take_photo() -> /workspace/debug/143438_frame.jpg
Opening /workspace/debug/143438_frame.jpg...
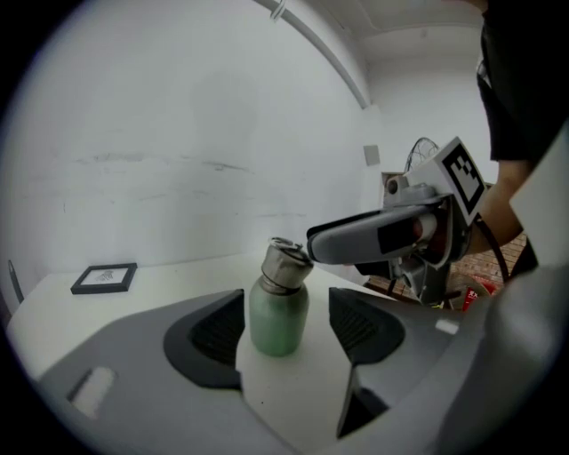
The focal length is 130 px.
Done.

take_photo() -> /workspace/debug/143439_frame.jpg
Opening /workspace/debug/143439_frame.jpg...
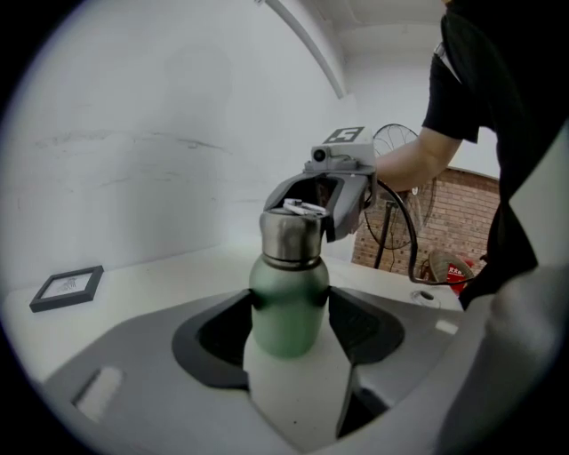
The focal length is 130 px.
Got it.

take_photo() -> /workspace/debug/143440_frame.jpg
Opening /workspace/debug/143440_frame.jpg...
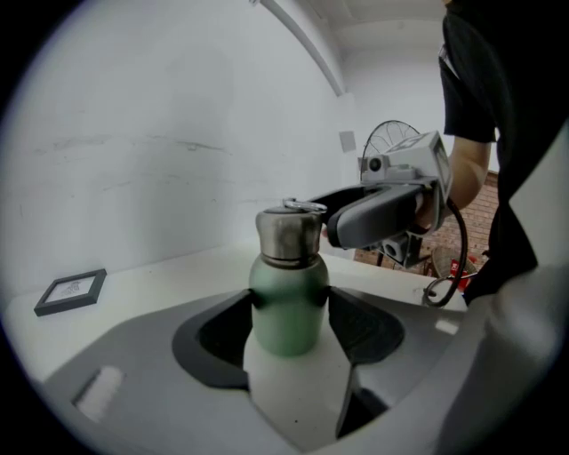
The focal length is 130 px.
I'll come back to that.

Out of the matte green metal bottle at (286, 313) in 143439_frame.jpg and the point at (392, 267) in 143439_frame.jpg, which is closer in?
The matte green metal bottle at (286, 313) in 143439_frame.jpg is closer.
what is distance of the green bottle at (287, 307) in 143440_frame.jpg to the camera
Roughly 7.6 cm.
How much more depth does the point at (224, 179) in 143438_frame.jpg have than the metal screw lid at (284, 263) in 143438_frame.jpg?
25.5 cm, approximately.
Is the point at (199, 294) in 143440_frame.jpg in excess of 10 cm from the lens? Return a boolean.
True
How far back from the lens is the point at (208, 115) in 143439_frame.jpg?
I'd estimate 27.4 cm.
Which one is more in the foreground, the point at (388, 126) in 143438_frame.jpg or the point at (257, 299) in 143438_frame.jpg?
the point at (257, 299) in 143438_frame.jpg
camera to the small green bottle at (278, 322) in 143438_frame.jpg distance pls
Around 11.7 cm.
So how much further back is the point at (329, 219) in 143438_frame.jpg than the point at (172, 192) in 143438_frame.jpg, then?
Estimated 55.4 cm.
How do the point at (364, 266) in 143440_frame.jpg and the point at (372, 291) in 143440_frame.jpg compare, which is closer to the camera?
Going with the point at (372, 291) in 143440_frame.jpg.
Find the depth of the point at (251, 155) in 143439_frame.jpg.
About 42.0 cm from the camera.
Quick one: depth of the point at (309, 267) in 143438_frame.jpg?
It's 12.5 cm away.
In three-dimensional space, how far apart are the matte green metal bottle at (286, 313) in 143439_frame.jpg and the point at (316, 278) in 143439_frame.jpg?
Looks like 2.9 cm.
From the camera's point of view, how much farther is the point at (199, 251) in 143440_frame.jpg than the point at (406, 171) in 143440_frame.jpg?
The point at (199, 251) in 143440_frame.jpg is farther by 22.9 cm.
